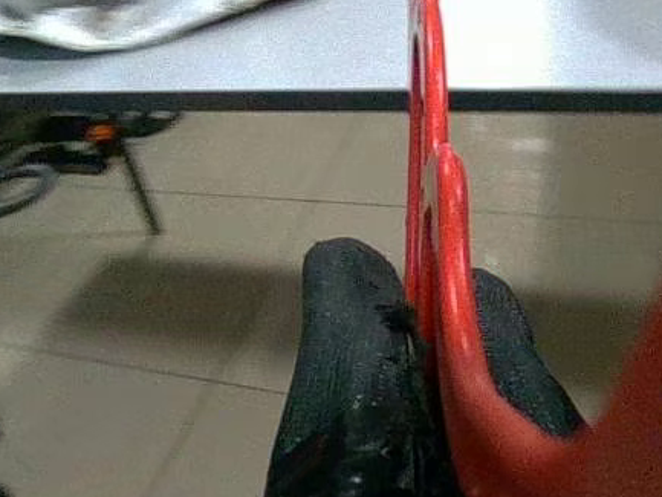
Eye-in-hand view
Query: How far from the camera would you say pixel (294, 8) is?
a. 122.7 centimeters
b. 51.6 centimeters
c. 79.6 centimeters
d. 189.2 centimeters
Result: b
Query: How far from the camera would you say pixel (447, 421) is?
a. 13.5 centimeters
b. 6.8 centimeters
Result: b
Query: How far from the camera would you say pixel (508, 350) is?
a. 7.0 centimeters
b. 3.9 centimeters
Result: a
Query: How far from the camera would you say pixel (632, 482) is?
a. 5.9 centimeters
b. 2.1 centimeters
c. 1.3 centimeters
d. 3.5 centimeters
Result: a
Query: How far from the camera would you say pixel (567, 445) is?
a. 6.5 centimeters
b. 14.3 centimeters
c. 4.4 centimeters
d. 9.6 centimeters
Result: a
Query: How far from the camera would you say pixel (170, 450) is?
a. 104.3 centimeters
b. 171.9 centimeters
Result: a
